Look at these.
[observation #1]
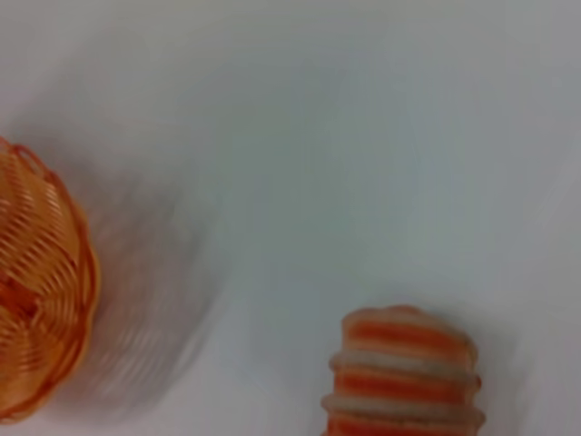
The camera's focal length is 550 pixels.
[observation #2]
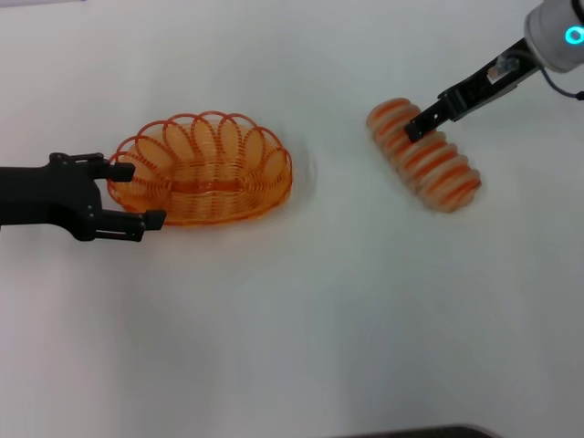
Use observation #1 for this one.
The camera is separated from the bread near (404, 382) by twenty-one centimetres.
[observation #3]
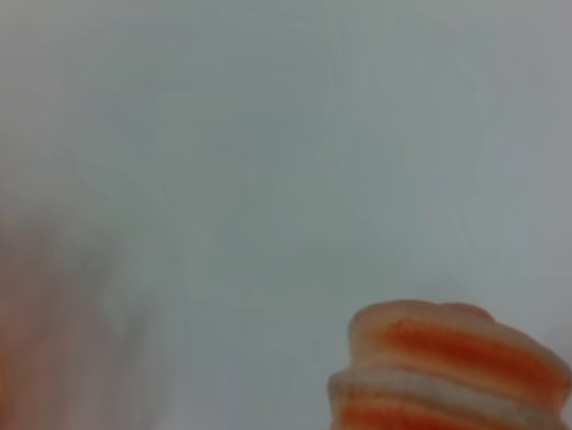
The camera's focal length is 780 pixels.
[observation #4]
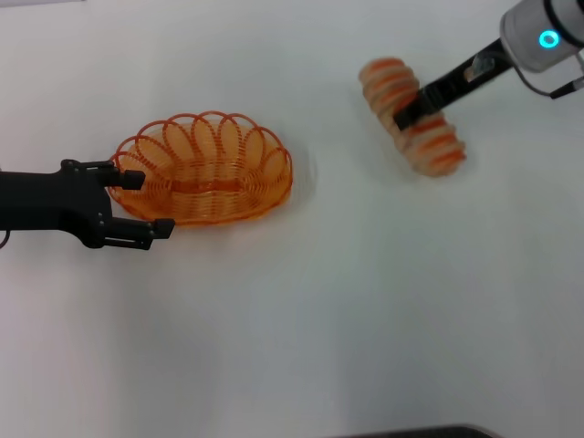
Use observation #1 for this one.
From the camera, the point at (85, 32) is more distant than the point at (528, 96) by nine centimetres.
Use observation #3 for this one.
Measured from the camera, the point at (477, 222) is twenty-seven centimetres away.
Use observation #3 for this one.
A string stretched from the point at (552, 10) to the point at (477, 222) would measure nine centimetres.
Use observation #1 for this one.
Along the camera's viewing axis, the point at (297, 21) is thirty-three centimetres out.
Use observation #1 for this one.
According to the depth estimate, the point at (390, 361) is twenty-one centimetres from the camera.
